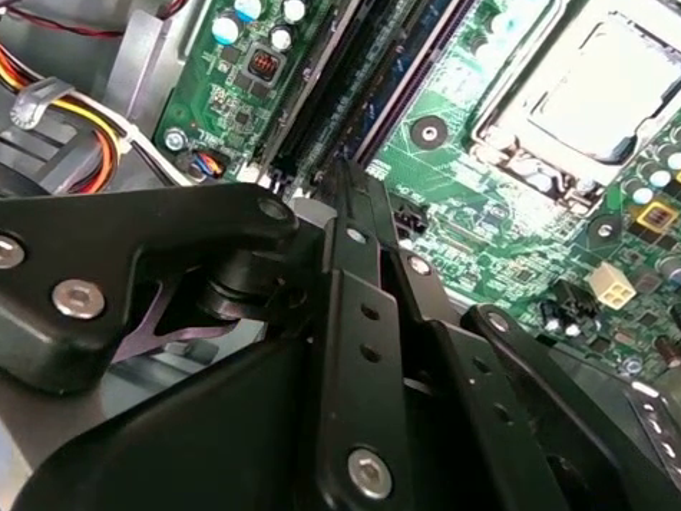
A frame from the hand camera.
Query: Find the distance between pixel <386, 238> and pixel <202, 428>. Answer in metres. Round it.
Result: 0.08 m
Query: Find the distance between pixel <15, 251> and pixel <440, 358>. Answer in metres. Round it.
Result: 0.07 m
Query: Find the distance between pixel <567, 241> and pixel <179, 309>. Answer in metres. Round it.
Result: 0.15 m
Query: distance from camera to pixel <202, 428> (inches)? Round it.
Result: 3 in
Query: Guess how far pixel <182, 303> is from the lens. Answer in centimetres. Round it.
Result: 11 cm
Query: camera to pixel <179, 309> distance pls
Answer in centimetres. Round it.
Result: 11 cm
